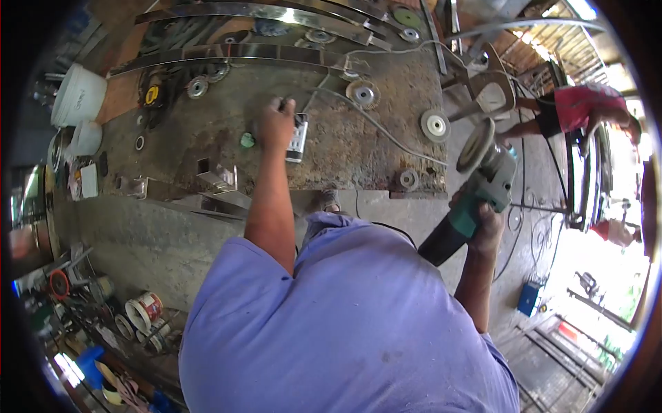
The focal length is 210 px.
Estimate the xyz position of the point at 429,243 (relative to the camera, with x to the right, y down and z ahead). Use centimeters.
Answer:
(17.2, 6.2, 36.1)

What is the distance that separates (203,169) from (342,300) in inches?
10.76

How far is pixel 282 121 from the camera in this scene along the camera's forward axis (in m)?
0.363

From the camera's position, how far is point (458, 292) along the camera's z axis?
1.166 feet

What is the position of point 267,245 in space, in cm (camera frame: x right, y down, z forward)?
(-10.9, 5.7, 32.6)

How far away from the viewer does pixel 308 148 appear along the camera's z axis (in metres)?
0.529

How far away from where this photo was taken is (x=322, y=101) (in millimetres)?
513

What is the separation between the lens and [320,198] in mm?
1249

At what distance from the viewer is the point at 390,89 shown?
522 millimetres

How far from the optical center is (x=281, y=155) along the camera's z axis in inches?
14.50

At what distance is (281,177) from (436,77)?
0.573m

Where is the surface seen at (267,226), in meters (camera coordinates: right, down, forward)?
(-0.110, 0.027, 0.334)

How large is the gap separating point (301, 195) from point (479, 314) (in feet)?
3.621

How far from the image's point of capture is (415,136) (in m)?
0.542

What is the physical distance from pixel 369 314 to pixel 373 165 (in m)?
0.421

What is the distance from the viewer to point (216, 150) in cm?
50.9
